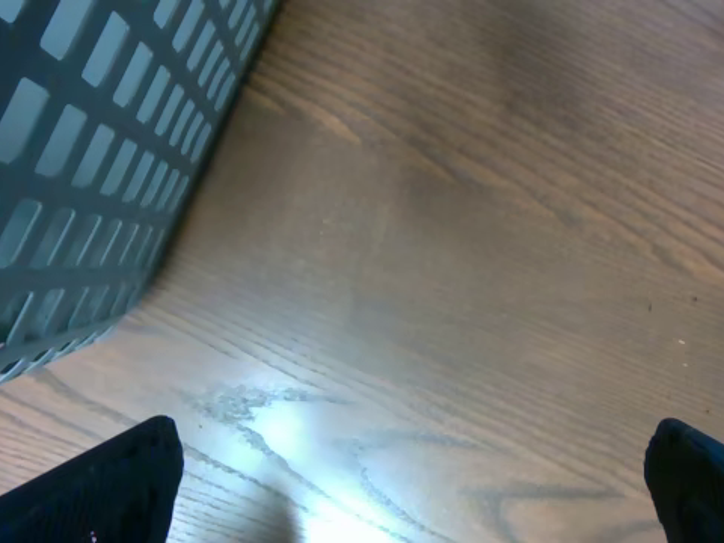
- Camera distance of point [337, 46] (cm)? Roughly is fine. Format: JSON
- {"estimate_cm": 37}
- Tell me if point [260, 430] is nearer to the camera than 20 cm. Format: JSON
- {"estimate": false}
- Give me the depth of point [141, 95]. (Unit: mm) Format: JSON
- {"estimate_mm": 216}
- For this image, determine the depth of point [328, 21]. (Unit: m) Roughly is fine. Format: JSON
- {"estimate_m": 0.37}
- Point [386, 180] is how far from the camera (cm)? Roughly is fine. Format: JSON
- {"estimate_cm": 37}
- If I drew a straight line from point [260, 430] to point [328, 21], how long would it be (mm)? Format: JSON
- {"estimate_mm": 308}
